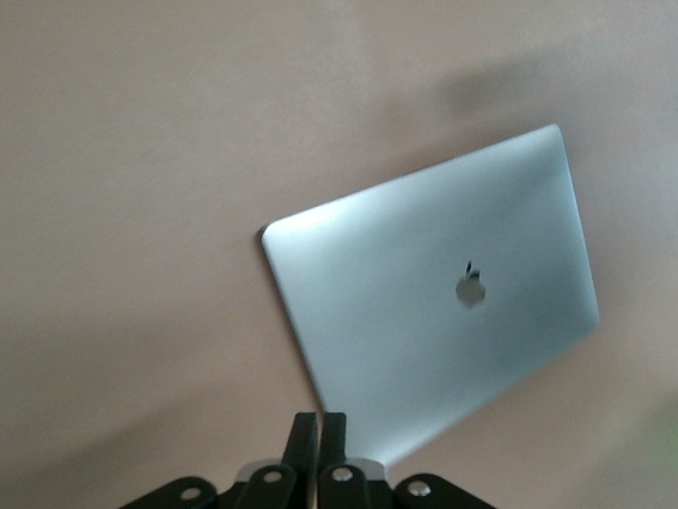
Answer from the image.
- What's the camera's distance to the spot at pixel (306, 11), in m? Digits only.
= 0.339
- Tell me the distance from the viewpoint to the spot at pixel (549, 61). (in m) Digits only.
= 0.445
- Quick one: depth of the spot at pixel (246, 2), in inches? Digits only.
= 12.6
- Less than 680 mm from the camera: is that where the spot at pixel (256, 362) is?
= yep
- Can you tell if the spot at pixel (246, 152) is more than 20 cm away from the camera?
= yep
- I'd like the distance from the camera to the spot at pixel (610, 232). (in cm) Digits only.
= 48.8
